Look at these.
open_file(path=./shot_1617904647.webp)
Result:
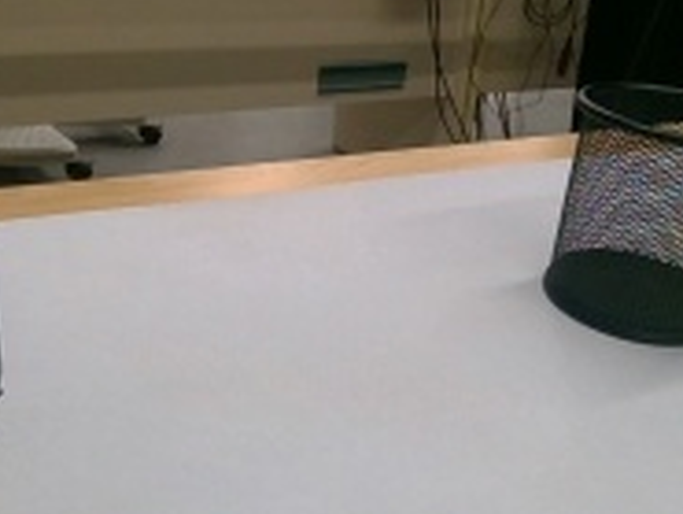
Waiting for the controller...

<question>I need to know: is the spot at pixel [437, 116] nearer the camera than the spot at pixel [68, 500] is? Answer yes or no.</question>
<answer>No</answer>
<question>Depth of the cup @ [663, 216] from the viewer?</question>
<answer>351 mm</answer>
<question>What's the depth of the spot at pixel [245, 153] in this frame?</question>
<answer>2256 mm</answer>
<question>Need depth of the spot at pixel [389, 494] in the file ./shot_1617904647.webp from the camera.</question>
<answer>275 mm</answer>
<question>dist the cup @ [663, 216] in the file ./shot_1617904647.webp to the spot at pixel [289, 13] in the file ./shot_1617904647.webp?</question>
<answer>1298 mm</answer>
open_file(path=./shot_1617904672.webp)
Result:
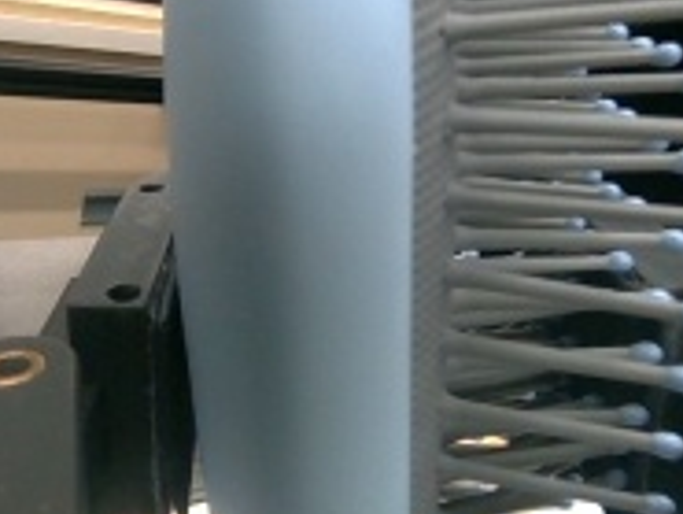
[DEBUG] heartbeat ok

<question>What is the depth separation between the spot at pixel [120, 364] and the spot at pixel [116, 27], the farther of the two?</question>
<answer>1164 mm</answer>
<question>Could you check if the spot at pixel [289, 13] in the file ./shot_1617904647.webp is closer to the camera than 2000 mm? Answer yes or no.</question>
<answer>Yes</answer>
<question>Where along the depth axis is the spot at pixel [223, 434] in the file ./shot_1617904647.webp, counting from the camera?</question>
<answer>291 mm</answer>
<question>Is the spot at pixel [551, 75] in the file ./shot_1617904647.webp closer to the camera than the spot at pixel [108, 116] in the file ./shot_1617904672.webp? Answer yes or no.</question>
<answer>No</answer>
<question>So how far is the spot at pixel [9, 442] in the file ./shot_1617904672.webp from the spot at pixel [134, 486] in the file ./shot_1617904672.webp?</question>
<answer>21 mm</answer>
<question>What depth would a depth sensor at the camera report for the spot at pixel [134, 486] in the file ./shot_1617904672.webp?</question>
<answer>82 mm</answer>
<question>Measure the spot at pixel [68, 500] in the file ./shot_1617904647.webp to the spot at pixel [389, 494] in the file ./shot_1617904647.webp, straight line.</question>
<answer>104 mm</answer>
